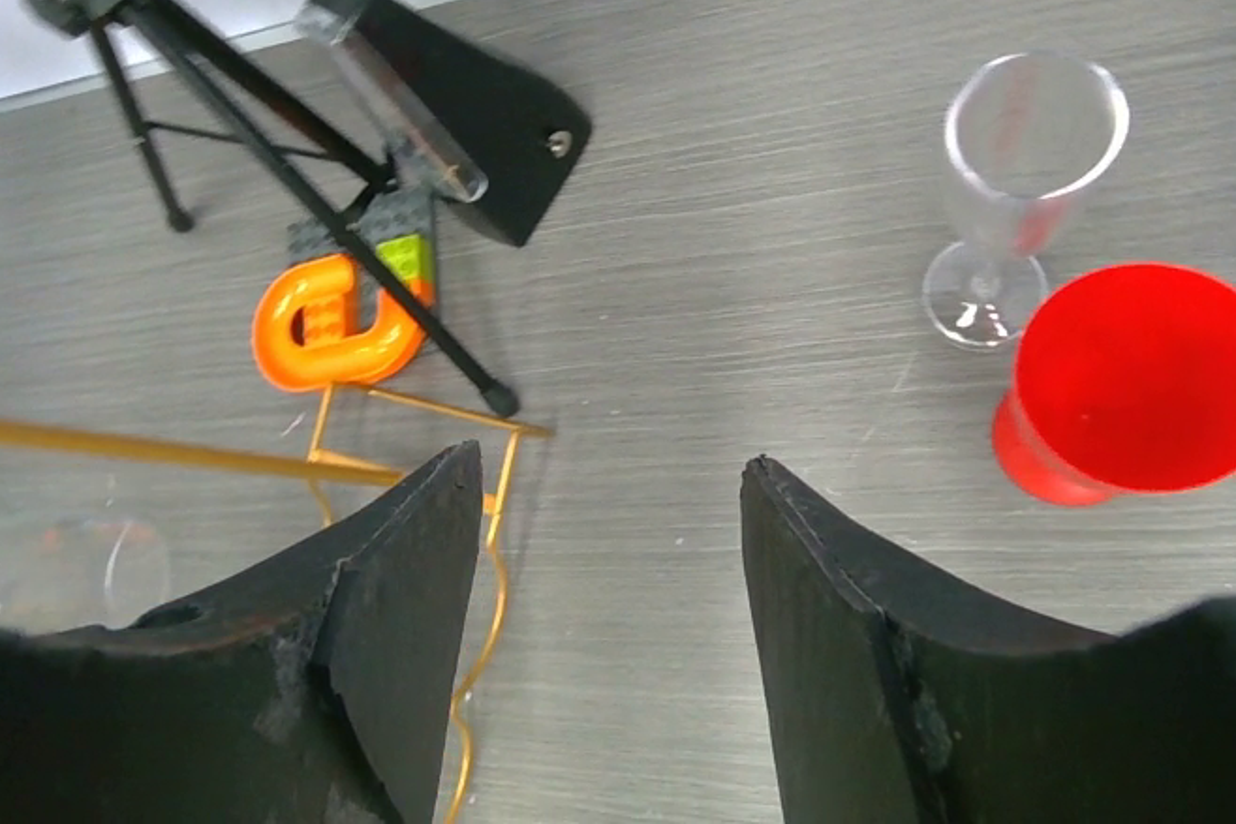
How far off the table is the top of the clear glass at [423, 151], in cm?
18.6 cm.
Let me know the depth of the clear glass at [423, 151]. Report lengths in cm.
48.2 cm.
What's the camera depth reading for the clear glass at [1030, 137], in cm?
27.5 cm.
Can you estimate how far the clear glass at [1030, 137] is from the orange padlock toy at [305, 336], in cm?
48.2 cm.
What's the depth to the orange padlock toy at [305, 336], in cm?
58.4 cm.
